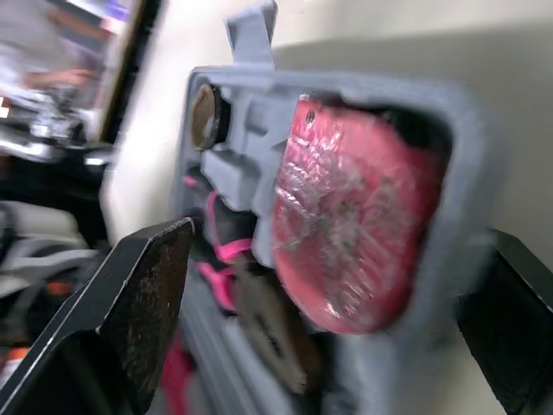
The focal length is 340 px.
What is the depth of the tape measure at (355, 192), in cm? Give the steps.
Physical size ≈ 5.2 cm
Edge pixels: (319, 324), (377, 116)
Size in the image = sqrt((377 - 319)^2 + (324 - 116)^2) = 216 px
Depth = focal length * physical size / size in the image = 340 * 5.2 / 216 = 8.2 cm
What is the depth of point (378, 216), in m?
0.074
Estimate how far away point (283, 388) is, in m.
0.114
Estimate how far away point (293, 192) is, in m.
0.105
